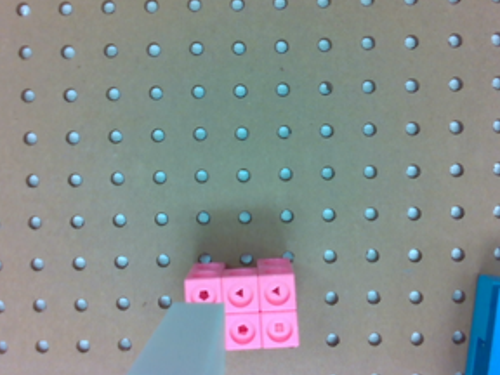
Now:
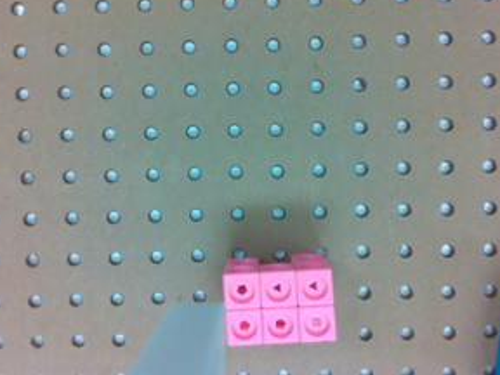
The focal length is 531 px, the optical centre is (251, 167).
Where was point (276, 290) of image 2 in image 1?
[239, 296]
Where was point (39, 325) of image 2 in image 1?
[2, 330]
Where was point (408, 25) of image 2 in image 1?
[374, 28]
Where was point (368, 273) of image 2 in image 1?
[335, 278]
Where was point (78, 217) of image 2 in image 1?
[42, 222]
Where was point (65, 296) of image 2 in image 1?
[28, 301]
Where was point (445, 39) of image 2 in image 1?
[411, 42]
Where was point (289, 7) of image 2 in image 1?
[254, 10]
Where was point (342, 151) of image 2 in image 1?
[309, 155]
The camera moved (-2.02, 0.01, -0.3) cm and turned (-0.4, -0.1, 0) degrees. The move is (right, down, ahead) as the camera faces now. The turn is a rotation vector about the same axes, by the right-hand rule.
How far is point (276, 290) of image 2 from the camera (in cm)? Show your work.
Same point in image 1: (239, 296)
Lens distortion: small
With the camera's turn undone = (239, 296) rotated by (0.4, 0.1, 0) degrees = (240, 292)
Parallax in x = 240 - 276 = -36 px
Pixels from centre = 240 - 251 = -11 px
Depth = (focal length * move right - pixels from centre * move ahead) / parallax = (531 * (-2.02) - (-11) * (-0.3)) / (-36) = (-1072.62 - 3.3) / (-36) = -1075.92 / (-36) = 29.9 cm
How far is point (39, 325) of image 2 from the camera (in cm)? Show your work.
Same point in image 1: (2, 330)
Lens distortion: small
With the camera's turn undone = (2, 330) rotated by (0.4, 0.1, 0) degrees = (4, 326)
Parallax in x = 4 - 39 = -35 px
Pixels from centre = 4 - 251 = -247 px
Depth = (focal length * move right - pixels from centre * move ahead) / parallax = (531 * (-2.02) - (-247) * (-0.3)) / (-35) = (-1072.62 - 74.1) / (-35) = -1146.72 / (-35) = 32.8 cm
